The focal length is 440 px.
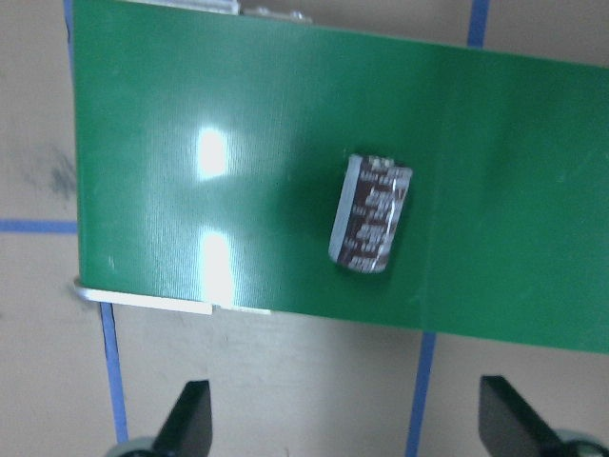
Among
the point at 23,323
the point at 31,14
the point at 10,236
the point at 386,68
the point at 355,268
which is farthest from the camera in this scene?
the point at 23,323

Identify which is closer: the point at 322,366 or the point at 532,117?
the point at 532,117

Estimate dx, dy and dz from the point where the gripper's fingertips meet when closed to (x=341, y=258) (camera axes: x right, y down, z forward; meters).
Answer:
(0.005, -0.042, 0.068)

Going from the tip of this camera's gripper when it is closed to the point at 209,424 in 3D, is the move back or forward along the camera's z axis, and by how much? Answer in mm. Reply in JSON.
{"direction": "back", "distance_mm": 20}

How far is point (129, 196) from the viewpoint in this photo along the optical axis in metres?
0.228

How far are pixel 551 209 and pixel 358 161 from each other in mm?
102

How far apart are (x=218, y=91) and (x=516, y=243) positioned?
0.555 feet

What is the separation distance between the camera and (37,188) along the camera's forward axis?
11.92 inches

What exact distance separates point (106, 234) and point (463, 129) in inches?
7.55

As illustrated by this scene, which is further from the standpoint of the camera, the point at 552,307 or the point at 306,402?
the point at 306,402

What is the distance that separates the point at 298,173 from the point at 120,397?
25.8cm

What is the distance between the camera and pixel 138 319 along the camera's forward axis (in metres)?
0.333

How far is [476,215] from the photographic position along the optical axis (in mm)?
226

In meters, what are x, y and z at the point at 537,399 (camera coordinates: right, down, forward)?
(0.180, 0.135, 0.345)

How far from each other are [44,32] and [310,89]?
184mm

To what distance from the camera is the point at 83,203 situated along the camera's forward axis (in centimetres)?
23.0

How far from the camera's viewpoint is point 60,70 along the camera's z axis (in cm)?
27.8

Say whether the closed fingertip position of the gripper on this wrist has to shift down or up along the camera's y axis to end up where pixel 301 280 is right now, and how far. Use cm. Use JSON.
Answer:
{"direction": "up", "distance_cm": 3.0}

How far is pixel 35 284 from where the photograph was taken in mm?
326

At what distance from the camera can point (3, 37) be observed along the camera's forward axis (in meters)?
0.273

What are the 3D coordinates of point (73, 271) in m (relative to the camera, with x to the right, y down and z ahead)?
(-0.172, 0.032, 0.322)

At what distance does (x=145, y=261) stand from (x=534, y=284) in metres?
0.210

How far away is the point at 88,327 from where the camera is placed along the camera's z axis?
1.104ft

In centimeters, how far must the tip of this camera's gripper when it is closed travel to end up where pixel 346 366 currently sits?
18.7

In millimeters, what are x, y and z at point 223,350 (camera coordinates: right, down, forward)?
(-66, 95, 340)

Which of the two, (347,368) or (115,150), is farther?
(347,368)

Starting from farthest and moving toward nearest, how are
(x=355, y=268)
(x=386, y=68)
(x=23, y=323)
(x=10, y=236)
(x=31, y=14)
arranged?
(x=23, y=323) → (x=10, y=236) → (x=31, y=14) → (x=355, y=268) → (x=386, y=68)
